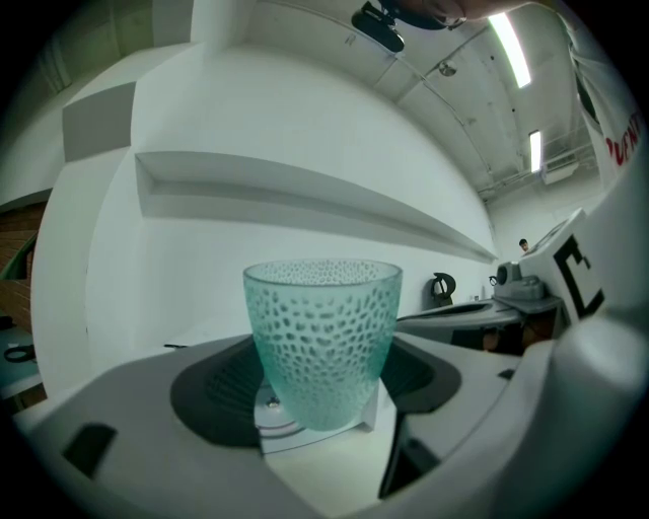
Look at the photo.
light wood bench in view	no
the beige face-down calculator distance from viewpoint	can't see any beige face-down calculator
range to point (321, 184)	54.5 centimetres
